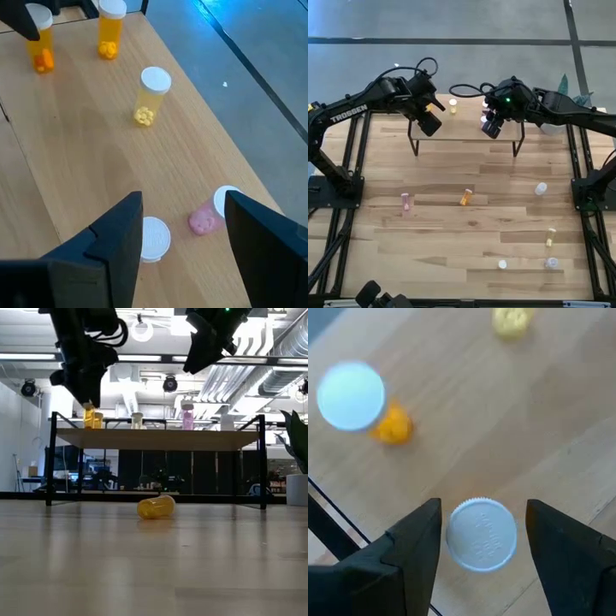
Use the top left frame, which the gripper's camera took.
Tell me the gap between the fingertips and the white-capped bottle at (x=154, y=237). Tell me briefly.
7.2 centimetres in a straight line.
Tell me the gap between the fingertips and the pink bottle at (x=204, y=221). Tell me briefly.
13.6 centimetres in a straight line.
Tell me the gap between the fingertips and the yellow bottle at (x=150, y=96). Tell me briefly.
14.9 centimetres in a straight line.
